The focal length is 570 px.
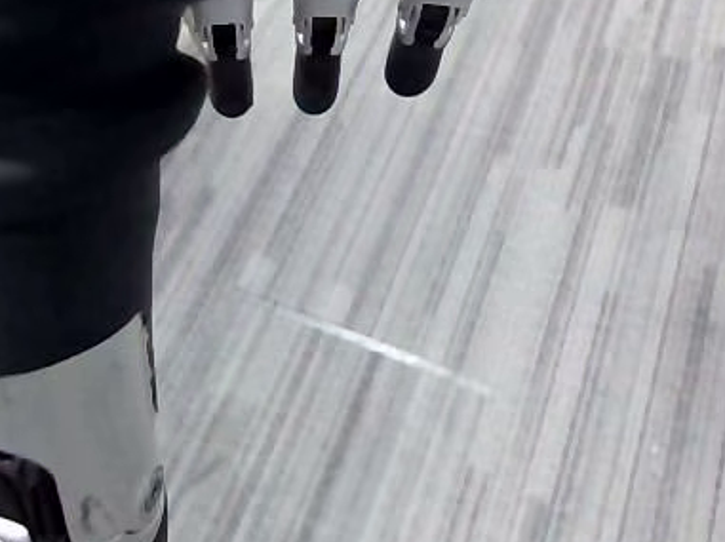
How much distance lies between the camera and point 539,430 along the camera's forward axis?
24.57 inches

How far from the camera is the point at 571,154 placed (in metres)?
0.754

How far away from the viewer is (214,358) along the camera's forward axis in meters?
0.685

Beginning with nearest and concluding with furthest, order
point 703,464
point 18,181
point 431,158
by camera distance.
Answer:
point 18,181 < point 703,464 < point 431,158

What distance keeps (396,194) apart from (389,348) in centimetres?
20.4

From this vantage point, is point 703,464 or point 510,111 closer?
point 703,464

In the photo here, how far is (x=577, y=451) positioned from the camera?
2.015ft

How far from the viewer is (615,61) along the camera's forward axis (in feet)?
2.645

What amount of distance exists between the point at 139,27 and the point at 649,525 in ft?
2.122

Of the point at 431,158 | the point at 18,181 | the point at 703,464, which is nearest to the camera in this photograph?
the point at 18,181

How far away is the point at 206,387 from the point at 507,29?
0.649 m

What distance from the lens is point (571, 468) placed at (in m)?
0.607

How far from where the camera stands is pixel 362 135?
802 millimetres

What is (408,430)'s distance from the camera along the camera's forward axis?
2.079 ft

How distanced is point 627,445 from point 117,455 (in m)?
0.630

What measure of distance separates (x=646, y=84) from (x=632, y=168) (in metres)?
0.130

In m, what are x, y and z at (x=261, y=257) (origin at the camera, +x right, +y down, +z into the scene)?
(-0.131, -0.018, 0.737)

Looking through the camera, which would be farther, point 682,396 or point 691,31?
point 691,31

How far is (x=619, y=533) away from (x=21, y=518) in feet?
2.033

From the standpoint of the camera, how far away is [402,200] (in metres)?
0.751

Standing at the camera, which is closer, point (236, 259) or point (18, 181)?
point (18, 181)

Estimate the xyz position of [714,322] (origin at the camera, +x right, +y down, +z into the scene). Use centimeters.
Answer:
(34.4, 4.8, 65.5)

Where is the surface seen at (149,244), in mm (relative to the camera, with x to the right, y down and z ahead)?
(-22, -3, 57)
